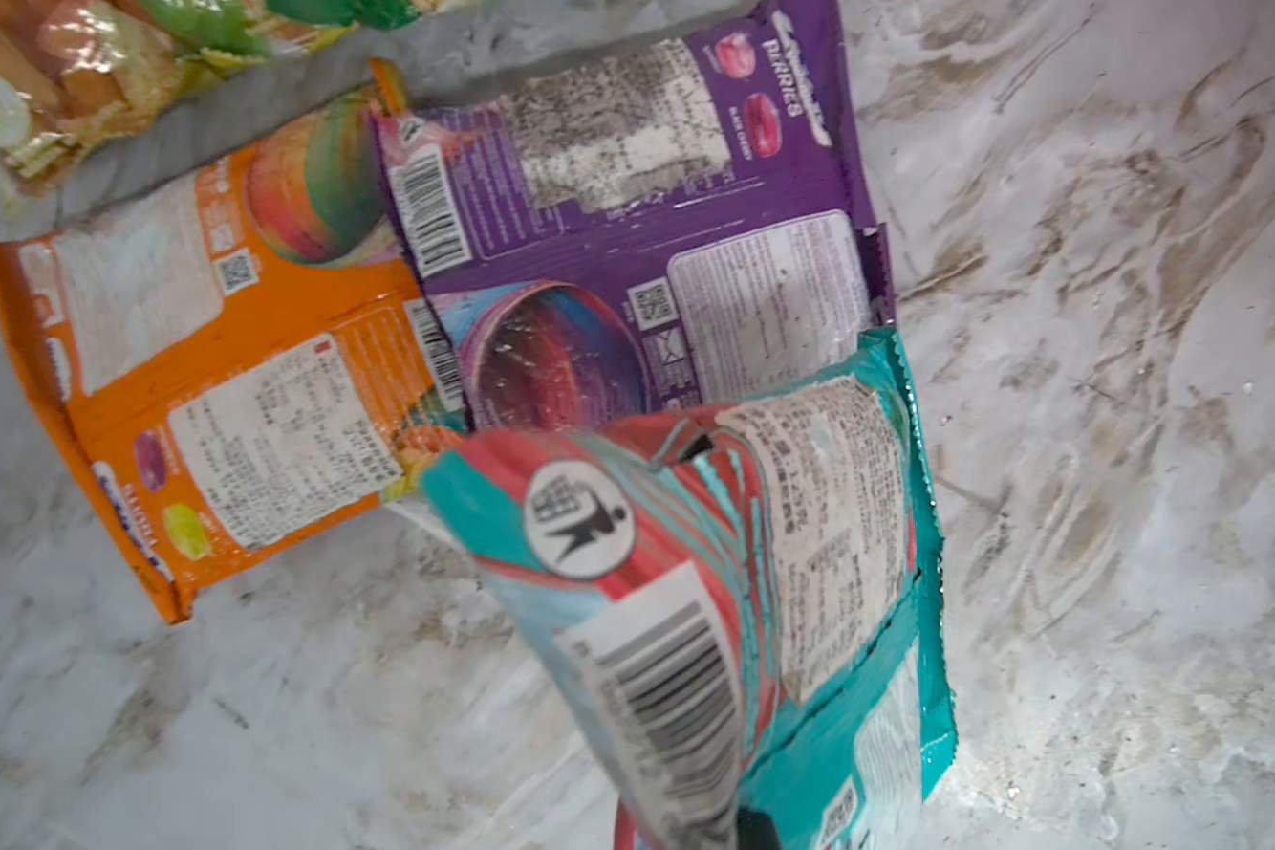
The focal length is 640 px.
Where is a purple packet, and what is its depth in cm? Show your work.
Pixel: (645, 237)
Opposite edges: (433, 307), (858, 154)
Span in the image = sqrt((858 - 433)^2 + (307 - 154)^2) = 452 px
Actual span ≈ 13.6 cm
Distance from the camera = focal length * actual span / span in the image = 640 * 13.6 / 452 = 19.3 cm
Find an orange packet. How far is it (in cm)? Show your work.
Pixel: (231, 360)
Opposite edges: (186, 175), (334, 525)
Span in the image = sqrt((334 - 186)^2 + (525 - 175)^2) = 380 px
Actual span ≈ 11.8 cm
Distance from the camera = focal length * actual span / span in the image = 640 * 11.8 / 380 = 19.9 cm
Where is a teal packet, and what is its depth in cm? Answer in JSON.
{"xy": [735, 540], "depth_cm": 8.4}
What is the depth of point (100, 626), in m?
0.242
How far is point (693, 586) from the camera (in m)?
0.072
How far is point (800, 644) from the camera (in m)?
0.099
